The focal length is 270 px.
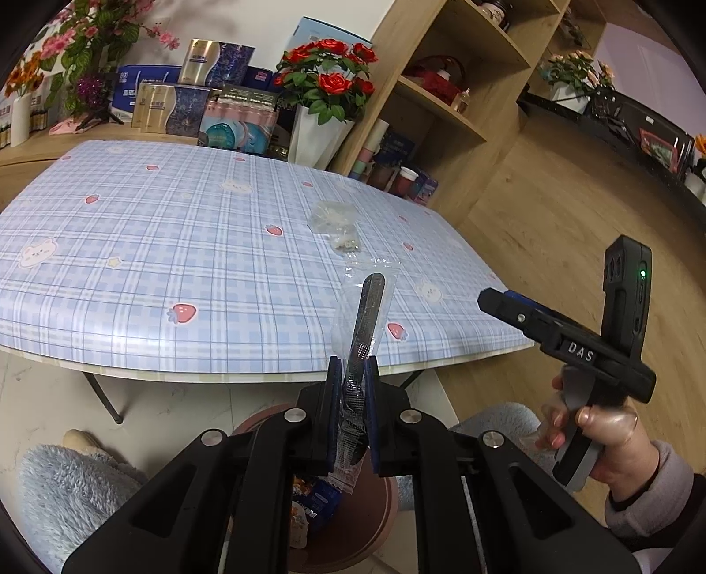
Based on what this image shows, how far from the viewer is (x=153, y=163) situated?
15.61 inches

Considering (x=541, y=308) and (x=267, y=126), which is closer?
(x=541, y=308)

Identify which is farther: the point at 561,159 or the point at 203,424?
the point at 561,159

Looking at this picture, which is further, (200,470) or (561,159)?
(561,159)

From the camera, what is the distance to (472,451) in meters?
0.063

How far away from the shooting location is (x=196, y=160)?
0.471 meters

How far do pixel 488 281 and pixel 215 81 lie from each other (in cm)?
100.5

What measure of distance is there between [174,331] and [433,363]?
0.331m

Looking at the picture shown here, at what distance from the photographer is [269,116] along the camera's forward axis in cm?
56.7

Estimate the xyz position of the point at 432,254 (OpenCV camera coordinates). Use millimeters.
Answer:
(188, -91, 608)

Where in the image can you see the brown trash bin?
(384, 530)

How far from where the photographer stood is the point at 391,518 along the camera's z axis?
0.952 feet

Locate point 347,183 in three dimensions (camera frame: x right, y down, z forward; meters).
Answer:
(-0.010, -0.314, 0.729)

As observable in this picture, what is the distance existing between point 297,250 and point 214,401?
503 millimetres

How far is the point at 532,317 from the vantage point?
15.5 centimetres

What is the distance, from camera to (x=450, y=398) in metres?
0.971

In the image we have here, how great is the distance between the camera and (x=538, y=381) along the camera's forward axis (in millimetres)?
671

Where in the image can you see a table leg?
(101,398)

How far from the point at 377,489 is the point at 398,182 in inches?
34.72
